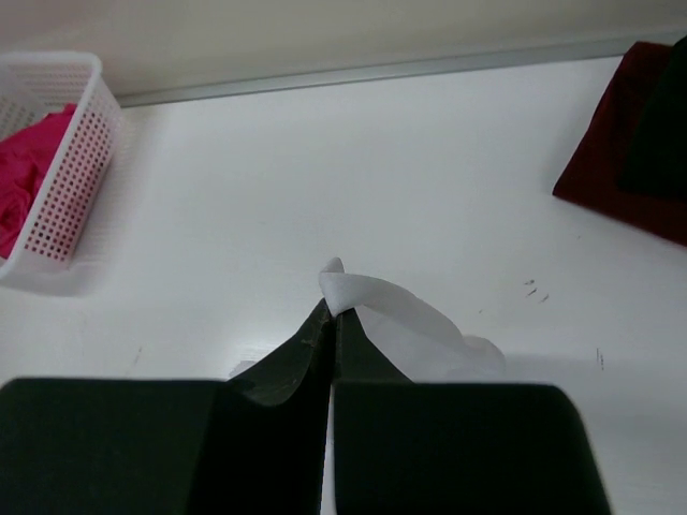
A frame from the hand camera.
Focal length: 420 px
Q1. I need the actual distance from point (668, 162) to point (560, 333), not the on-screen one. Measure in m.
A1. A straight line from point (668, 162) to point (560, 333) would be 0.187 m long.

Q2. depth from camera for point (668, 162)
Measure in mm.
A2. Point (668, 162) lies at roughly 375 mm from the camera.

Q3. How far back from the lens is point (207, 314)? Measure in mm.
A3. Point (207, 314) is at a depth of 542 mm.

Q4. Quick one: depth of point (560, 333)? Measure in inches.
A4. Point (560, 333) has a depth from the camera of 17.0 in.

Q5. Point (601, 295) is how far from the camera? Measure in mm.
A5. Looking through the camera, point (601, 295) is about 433 mm away.

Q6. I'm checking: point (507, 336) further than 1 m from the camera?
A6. no

